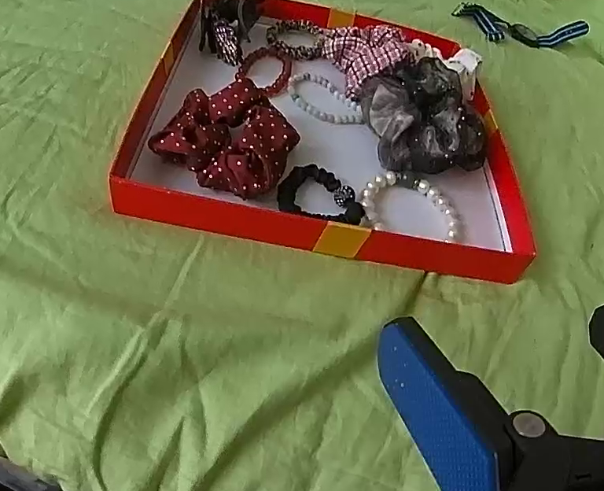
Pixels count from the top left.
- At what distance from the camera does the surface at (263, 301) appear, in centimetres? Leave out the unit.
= 25.1
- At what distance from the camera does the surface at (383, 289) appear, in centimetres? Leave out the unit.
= 27.2
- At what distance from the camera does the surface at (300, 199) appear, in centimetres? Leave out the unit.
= 29.5
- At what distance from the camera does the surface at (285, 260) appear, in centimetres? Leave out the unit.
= 27.0
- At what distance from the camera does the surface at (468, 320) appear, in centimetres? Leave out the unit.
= 27.4
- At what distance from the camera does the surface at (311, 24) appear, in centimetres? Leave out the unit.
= 42.0
